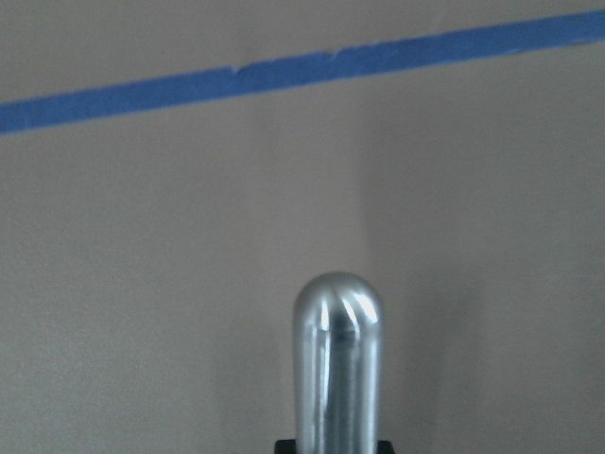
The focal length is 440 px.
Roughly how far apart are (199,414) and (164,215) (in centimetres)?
8.4

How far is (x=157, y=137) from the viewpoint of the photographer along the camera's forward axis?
0.149m

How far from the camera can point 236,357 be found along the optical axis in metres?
0.172

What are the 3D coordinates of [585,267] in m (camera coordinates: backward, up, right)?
(-0.166, -0.014, 0.107)

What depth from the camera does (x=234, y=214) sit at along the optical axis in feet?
0.515

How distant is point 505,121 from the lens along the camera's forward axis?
0.503 ft

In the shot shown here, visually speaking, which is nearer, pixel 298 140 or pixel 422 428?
pixel 298 140

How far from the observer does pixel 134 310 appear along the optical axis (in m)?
0.166

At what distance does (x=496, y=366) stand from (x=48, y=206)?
0.590 feet

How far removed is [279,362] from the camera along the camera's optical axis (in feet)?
0.564

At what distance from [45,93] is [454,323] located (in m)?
0.168

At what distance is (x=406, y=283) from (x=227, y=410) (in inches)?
3.49

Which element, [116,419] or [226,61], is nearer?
[226,61]

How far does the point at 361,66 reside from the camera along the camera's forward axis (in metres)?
0.147

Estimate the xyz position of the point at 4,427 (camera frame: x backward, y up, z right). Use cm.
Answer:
(-17.9, -8.1, -12.2)

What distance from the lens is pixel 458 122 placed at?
5.97 inches

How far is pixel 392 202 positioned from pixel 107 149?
0.101 metres

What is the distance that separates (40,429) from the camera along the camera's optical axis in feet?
0.588

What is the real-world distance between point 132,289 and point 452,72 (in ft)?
0.451

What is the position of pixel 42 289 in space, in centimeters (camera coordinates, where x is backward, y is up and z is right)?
(-16.3, -2.2, -9.7)

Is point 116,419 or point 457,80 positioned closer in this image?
point 457,80
